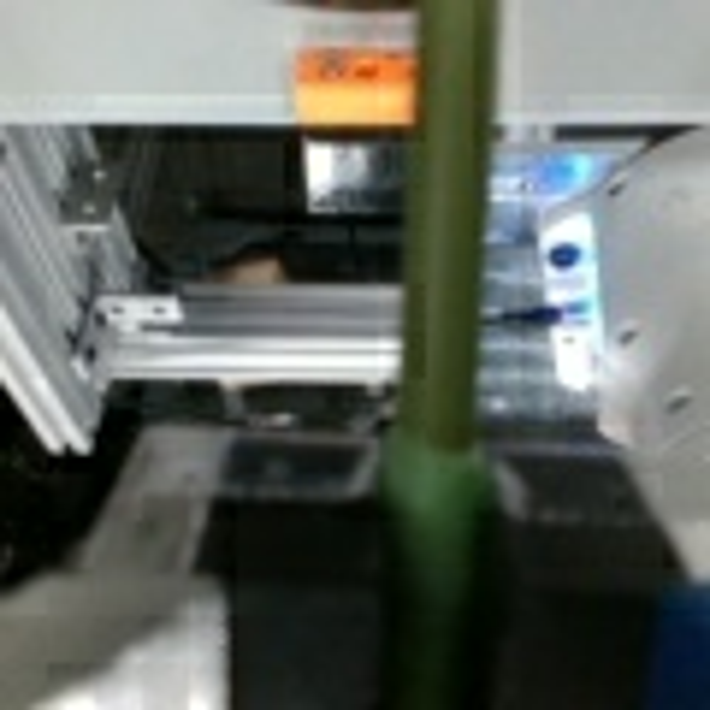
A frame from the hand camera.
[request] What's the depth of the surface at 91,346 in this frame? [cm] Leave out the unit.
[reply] 53.1
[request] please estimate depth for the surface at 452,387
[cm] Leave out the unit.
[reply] 7.0
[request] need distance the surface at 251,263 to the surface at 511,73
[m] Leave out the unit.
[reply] 1.135
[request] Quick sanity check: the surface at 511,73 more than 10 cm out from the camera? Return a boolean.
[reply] True
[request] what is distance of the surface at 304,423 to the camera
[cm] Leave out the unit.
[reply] 190.1
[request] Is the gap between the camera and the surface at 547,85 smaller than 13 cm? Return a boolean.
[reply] False
